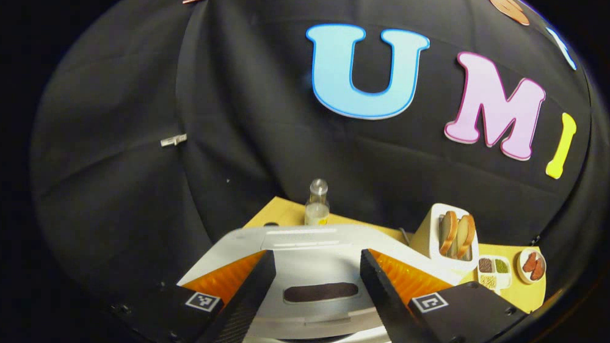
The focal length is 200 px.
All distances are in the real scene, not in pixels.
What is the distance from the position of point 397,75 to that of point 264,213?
622 millimetres

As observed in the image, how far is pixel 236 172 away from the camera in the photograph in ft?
2.39

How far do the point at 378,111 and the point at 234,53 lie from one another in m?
0.50

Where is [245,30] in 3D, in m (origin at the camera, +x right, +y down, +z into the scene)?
(-0.200, -0.512, 0.451)

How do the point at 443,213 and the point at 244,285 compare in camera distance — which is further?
the point at 443,213

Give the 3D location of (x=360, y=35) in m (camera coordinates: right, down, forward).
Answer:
(0.141, -0.414, 0.384)

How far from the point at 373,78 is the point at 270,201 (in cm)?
56.6

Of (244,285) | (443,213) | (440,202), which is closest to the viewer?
(244,285)

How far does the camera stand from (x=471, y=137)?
1.293ft

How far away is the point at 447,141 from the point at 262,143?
0.57 m

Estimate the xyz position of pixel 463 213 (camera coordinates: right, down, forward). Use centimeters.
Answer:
(39.2, 11.9, 35.7)

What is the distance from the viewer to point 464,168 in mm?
442

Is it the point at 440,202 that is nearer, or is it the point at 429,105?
the point at 429,105

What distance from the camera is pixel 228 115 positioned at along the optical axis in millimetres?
616

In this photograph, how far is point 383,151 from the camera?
51.5cm

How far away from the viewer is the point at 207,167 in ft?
2.42

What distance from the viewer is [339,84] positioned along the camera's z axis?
1.557 ft

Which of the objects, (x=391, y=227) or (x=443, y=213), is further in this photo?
(x=391, y=227)

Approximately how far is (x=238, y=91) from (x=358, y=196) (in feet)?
1.80

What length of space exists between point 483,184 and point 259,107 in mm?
765

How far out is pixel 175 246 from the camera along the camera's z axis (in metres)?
0.70

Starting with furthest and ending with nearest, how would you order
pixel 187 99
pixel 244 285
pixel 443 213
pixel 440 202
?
pixel 187 99, pixel 440 202, pixel 443 213, pixel 244 285

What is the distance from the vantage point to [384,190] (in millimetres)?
568
